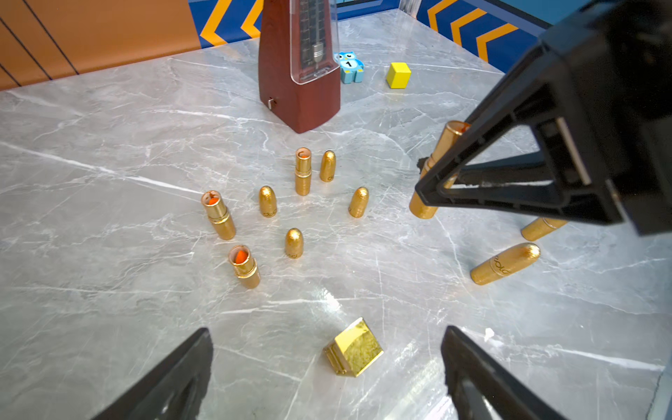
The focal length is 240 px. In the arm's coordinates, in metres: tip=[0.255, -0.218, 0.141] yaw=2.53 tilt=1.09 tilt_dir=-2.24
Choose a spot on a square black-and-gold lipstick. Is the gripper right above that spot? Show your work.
Square black-and-gold lipstick: pixel (353, 347)
Going straight down, the gripper lands at: (310, 361)
Gap right in the picture ≈ 0.021 m
Gap up in the picture ≈ 0.003 m
Picture right, in the arm's axes = (cos(yaw), sin(yaw)) = (cos(2.53), sin(2.53)) = (-0.819, 0.574)
Picture up, in the arm's axes = (-sin(yaw), cos(yaw)) = (-0.574, -0.819)
Move = gap right × picture right + gap up × picture up = 0.021 × (-0.819, 0.574) + 0.003 × (-0.574, -0.819) = (-0.019, 0.010) m
Goal = tip + move = (0.255, -0.218) + (-0.019, 0.010) = (0.236, -0.208) m
Length of the move = √((-0.019)² + 0.010²) = 0.021 m
Lined up (within 0.02 m)? 0.021 ≥ 0.02, so no
